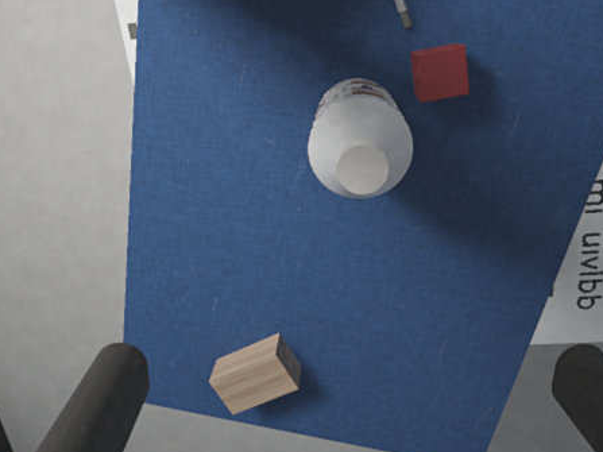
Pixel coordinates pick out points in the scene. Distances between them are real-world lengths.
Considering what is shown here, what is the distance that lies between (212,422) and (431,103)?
4.353 feet

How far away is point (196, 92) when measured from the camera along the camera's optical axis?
421 millimetres

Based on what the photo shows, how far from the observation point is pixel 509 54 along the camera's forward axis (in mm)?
387

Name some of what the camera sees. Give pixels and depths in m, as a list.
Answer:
- cube (440,72): 0.363 m
- bottle (360,134): 0.294 m

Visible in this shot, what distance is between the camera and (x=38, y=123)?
1149 millimetres

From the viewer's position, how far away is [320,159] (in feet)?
1.038

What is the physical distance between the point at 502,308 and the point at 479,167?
0.481ft

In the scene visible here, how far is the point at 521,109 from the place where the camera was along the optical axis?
15.92 inches

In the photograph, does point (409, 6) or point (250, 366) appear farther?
point (250, 366)

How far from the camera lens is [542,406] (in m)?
1.357

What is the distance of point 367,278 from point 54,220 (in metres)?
1.045

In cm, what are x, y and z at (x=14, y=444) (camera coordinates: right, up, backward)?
(-91.2, -69.0, -159.0)

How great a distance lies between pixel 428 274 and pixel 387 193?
0.303ft

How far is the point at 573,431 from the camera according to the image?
1381 millimetres

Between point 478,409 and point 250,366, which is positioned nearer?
point 250,366

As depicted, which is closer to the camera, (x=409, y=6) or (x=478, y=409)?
(x=409, y=6)

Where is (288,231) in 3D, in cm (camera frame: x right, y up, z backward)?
(-1.3, -0.4, -46.8)

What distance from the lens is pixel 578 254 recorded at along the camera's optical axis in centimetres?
45.3
